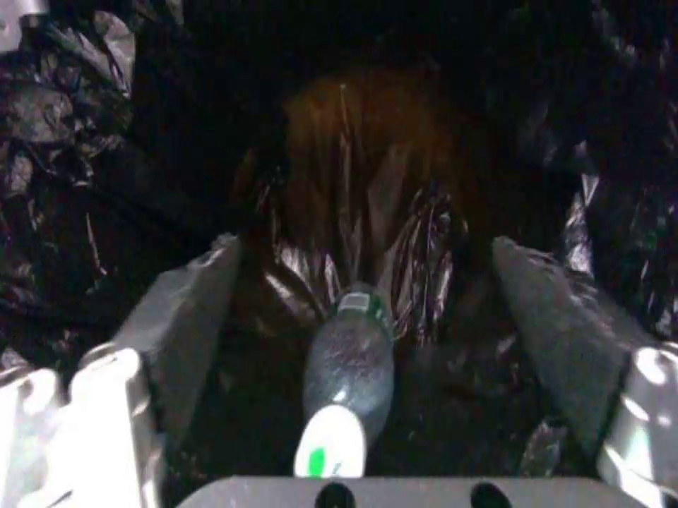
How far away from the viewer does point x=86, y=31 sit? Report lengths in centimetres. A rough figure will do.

14 cm

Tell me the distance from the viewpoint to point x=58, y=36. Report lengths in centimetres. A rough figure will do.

14 cm

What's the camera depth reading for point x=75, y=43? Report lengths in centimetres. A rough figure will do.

14 cm

